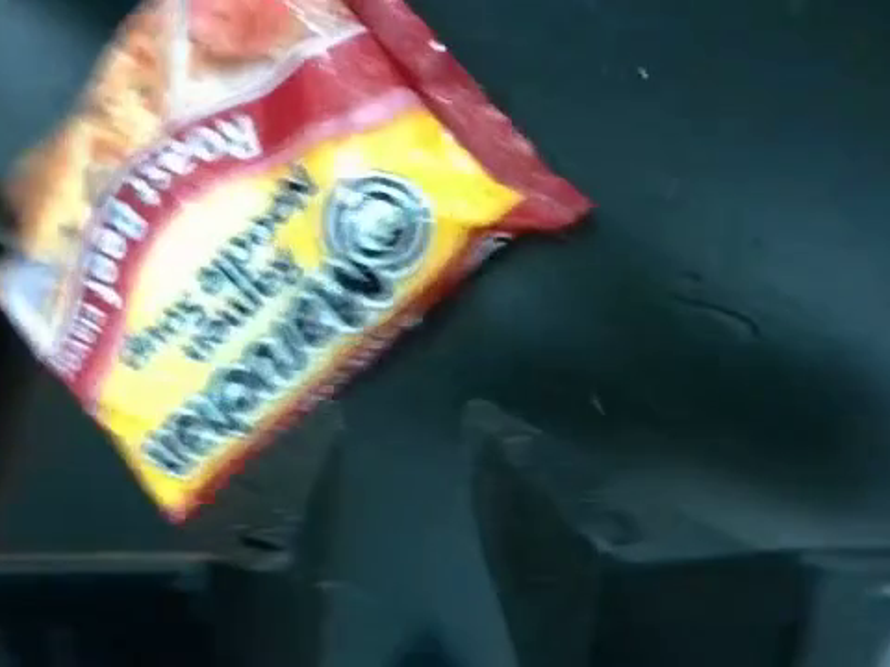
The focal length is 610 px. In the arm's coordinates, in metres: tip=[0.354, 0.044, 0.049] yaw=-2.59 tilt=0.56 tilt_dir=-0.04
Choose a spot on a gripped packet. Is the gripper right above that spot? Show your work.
Gripped packet: pixel (282, 175)
Spot straight below the gripper: (493, 398)
Offset right in the picture ≈ -0.038 m
Offset up in the picture ≈ 0.053 m
Picture right, in the arm's axes = (cos(yaw), sin(yaw)) = (cos(-2.59), sin(-2.59)) = (-0.852, -0.524)
Picture up, in the arm's axes = (-sin(yaw), cos(yaw)) = (0.524, -0.852)
Move = offset right × picture right + offset up × picture up = -0.038 × (-0.852, -0.524) + 0.053 × (0.524, -0.852) = (0.060, -0.025) m
Target = tip + move = (0.354, 0.044) + (0.060, -0.025) = (0.414, 0.019) m
Distance to move = √(0.060² + (-0.025)²) = 0.065 m
Lined up (within 0.02 m)? 0.065 ≥ 0.02, so no
